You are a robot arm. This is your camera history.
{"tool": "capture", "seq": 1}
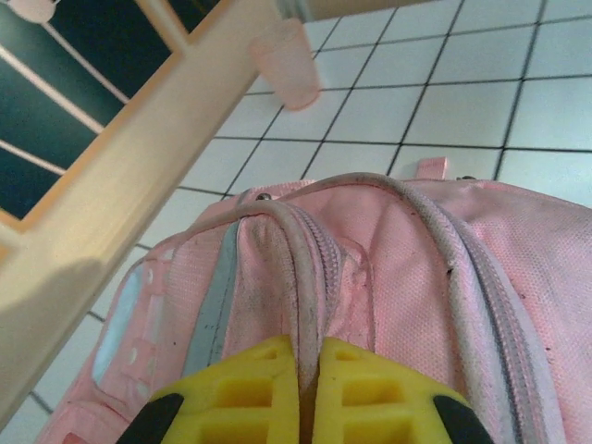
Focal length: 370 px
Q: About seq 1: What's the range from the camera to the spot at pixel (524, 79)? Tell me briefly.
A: About 15.1 inches from the camera.
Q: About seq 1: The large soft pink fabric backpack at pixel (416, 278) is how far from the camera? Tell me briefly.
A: 3.9 inches from the camera.
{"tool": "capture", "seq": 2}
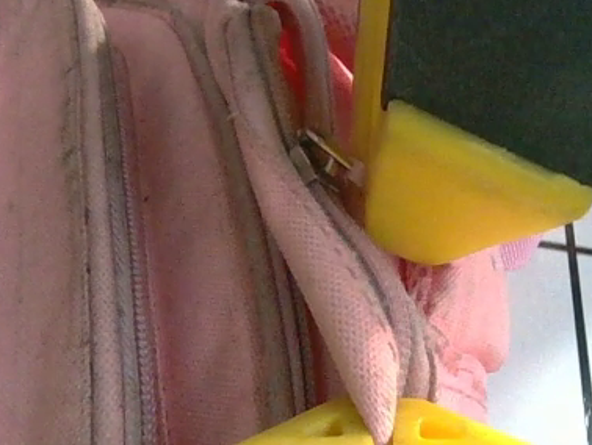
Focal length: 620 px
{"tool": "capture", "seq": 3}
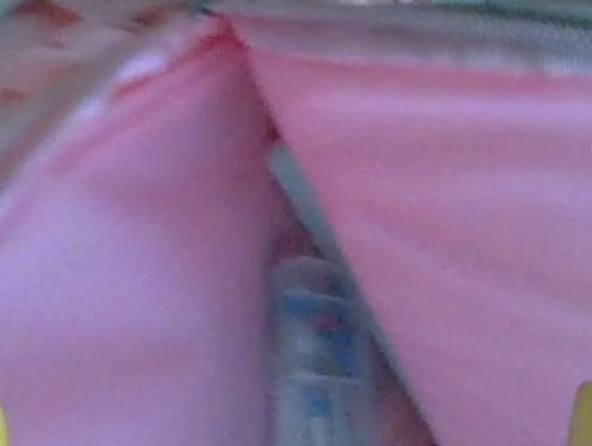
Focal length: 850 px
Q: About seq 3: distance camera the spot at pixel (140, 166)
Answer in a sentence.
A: The depth is 10.2 inches.
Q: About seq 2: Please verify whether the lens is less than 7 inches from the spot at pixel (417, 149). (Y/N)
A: Y
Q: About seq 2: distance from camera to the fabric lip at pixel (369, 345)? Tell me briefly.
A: 3.3 inches, roughly.
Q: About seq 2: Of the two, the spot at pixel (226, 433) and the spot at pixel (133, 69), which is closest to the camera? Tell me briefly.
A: The spot at pixel (226, 433), it seems.
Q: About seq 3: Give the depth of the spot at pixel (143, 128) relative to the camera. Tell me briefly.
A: Roughly 10.2 inches.
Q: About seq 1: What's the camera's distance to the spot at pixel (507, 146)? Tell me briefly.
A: 13.5 inches.
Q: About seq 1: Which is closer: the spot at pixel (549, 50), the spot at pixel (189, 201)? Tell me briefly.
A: The spot at pixel (549, 50), I think.
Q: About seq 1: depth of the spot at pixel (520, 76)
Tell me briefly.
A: Roughly 15.2 inches.
